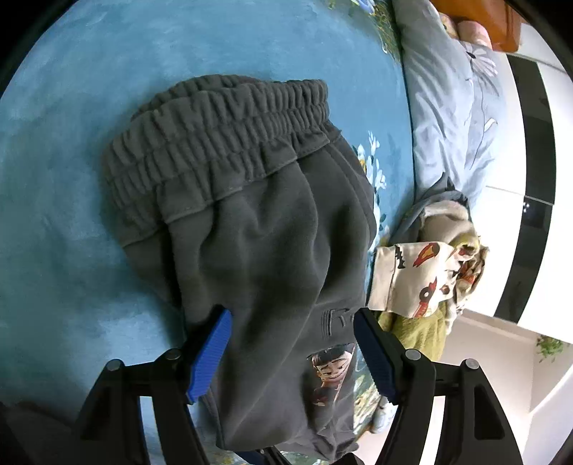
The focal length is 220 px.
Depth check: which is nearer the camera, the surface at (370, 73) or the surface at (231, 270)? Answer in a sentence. Between the surface at (370, 73) and the surface at (231, 270), the one closer to the camera is the surface at (231, 270).
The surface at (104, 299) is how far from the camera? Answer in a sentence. In camera coordinates, the surface at (104, 299) has a depth of 9.3cm.
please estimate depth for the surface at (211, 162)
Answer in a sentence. The z-distance from the camera to the surface at (211, 162) is 9.1cm.
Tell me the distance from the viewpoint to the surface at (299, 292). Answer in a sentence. The surface at (299, 292) has a depth from the camera of 12.5cm.
